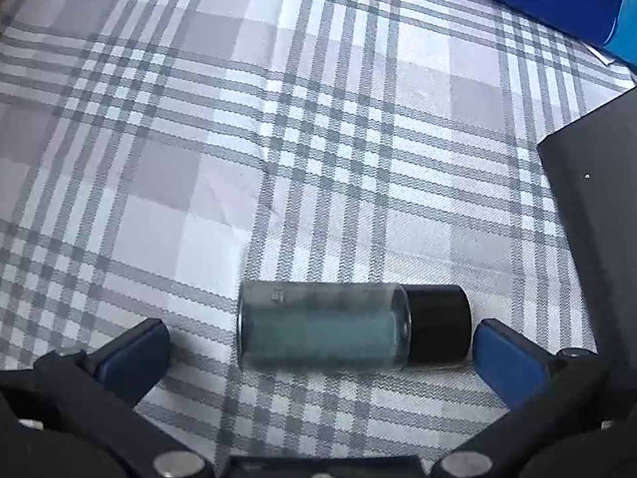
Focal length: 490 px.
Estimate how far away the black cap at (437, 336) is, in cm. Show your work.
True size ~ 2.3 cm
Opposite edges: (436, 285), (439, 365)
Size in pixels = sqrt((439 - 436)**2 + (365 - 285)**2) = 80 px
Distance from the camera = focal length * true size / size in pixels = 490 * 2.3 / 80 = 14.1 cm
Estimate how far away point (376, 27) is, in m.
0.212
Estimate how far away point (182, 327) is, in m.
0.151
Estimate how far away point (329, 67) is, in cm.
19.9
